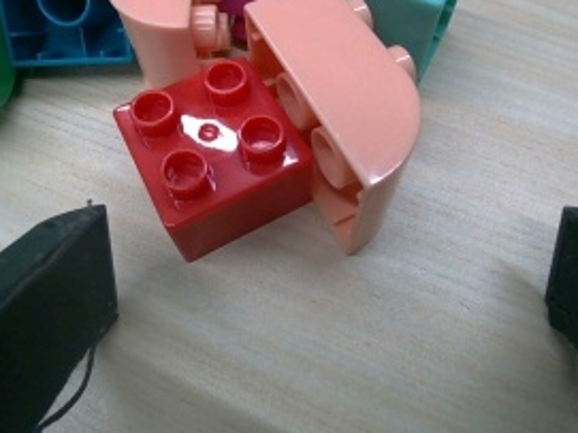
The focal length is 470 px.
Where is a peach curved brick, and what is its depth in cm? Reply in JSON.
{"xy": [340, 79], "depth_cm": 8.4}
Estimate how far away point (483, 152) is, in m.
0.115
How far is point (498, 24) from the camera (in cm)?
13.5
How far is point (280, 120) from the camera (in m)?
0.095
